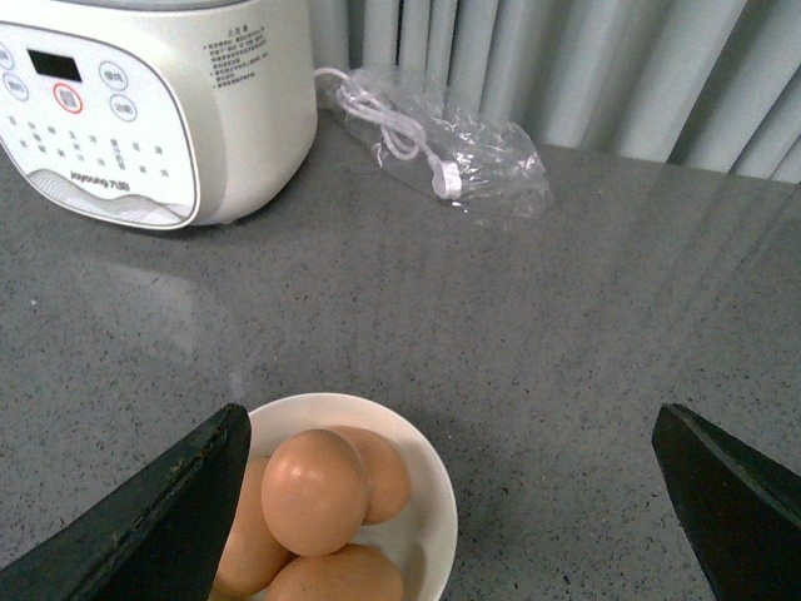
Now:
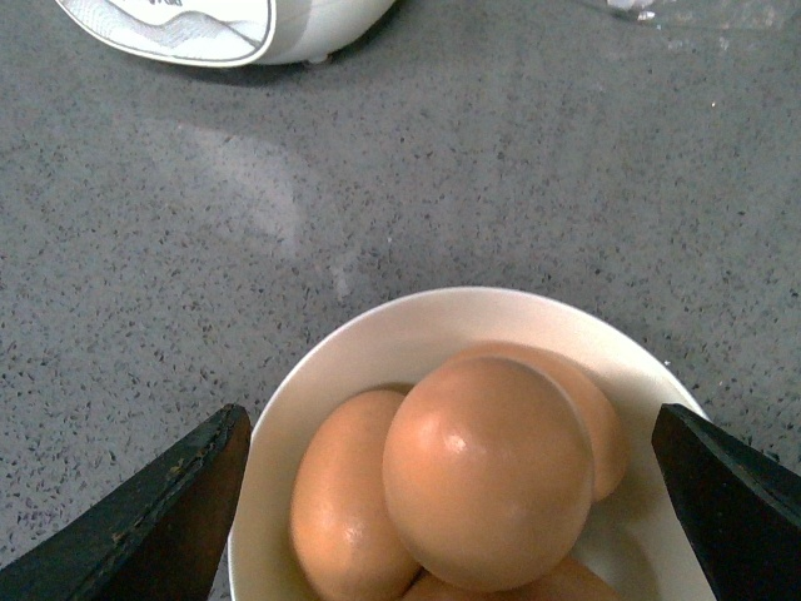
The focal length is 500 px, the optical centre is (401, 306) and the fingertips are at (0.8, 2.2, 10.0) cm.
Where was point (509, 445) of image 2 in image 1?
[321, 472]
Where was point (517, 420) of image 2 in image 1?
[326, 459]
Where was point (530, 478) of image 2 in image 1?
[331, 489]
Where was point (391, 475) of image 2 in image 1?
[264, 495]
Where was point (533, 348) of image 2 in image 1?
[359, 429]
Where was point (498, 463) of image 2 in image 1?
[315, 481]
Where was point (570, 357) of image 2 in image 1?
[378, 433]
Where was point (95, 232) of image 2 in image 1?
[44, 352]
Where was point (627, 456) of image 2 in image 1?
[409, 489]
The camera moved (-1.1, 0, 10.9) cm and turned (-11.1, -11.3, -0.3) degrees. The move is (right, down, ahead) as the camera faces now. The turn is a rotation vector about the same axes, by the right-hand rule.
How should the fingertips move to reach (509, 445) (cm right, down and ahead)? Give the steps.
Match in image 1: (321, 472)
Lens distortion: small
With the camera's turn undone = (321, 472) rotated by (11.1, 11.3, 0.3) degrees = (421, 368)
Disparity in x = 421 - 509 = -88 px
Pixels from centre = 421 - 401 = 20 px
Depth = (focal length · move right - pixels from centre · move ahead) / disparity = (500 · (-1.1) - 20 · 10.9) / (-88) = (-550 - 218) / (-88) = -768 / (-88) = 8.7 cm
Right of the camera = (x - centre x) · depth / focal length = (509 - 401) · 8.7 / 500 = 1.9 cm
Down from the camera = (y - centre y) · depth / focal length = (445 - 306) · 8.7 / 500 = 2.4 cm
From the fingertips = (right, down, depth) - fingertips = (1.9, 2.4, 8.7) - (0.8, 2.2, 10.0) = (1.1, 0.2, -1.3) cm
Is that point where the fingertips would close? yes
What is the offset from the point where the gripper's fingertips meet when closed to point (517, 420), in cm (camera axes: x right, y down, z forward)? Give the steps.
Match in image 1: (326, 459)
Lens distortion: small
With the camera's turn undone = (326, 459) rotated by (11.1, 11.3, 0.3) degrees = (426, 356)
Disparity in x = 426 - 517 = -91 px
Pixels from centre = 426 - 401 = 25 px
Depth = (focal length · move right - pixels from centre · move ahead) / disparity = (500 · (-1.1) - 25 · 10.9) / (-91) = (-550 - 272.5) / (-91) = -822.5 / (-91) = 9.0 cm
Right of the camera = (x - centre x) · depth / focal length = (517 - 401) · 9.0 / 500 = 2.1 cm
Down from the camera = (y - centre y) · depth / focal length = (420 - 306) · 9.0 / 500 = 2.1 cm
From the fingertips = (right, down, depth) - fingertips = (2.1, 2.1, 9.0) - (0.8, 2.2, 10.0) = (1.3, -0.1, -1.0) cm
Is that point where the fingertips would close? yes
